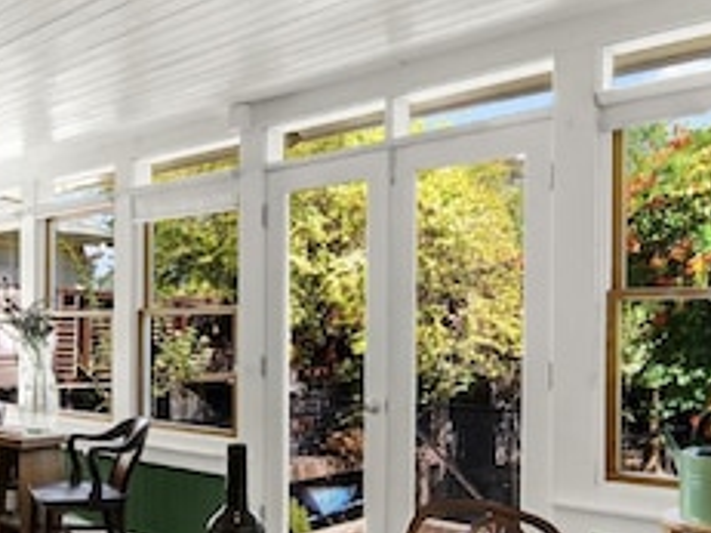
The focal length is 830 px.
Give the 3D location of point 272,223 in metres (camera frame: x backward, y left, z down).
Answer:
(-4.44, 0.47, -0.22)

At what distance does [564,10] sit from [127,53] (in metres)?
1.87

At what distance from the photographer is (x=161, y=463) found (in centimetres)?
487

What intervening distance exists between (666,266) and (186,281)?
109 inches

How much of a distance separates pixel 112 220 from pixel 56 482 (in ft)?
5.66

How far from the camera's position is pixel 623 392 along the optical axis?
3.29 m

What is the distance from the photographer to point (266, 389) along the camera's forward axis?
4.35m

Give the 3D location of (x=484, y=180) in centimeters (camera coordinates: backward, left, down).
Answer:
(-373, -53, -36)

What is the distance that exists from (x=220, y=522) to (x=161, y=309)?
13.3 feet

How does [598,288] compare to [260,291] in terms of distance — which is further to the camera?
[260,291]

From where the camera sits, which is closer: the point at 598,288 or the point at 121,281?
the point at 598,288

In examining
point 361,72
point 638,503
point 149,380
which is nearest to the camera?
point 638,503

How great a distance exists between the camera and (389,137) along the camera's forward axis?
404cm

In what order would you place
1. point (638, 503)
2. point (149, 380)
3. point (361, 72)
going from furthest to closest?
point (149, 380), point (361, 72), point (638, 503)

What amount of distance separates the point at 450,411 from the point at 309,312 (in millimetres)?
946

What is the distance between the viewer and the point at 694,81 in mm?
3147

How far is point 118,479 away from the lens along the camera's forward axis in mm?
4285

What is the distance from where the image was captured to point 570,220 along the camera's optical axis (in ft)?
11.1

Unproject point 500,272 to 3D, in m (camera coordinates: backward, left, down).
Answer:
(-3.64, -0.59, 0.04)

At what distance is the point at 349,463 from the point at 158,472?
1.44m

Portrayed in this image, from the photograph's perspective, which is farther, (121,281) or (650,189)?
(121,281)

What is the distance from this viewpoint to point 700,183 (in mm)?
3181

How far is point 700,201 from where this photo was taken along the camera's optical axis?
3177 millimetres
